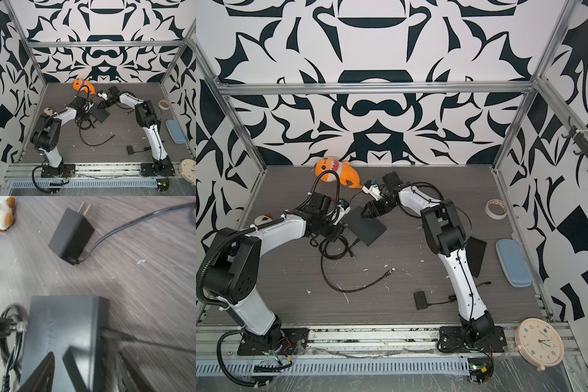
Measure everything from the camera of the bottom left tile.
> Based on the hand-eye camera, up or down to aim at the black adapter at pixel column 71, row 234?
up
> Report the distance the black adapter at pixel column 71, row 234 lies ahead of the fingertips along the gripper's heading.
7.3 cm
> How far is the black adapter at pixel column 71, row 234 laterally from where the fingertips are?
1.4 cm to the left
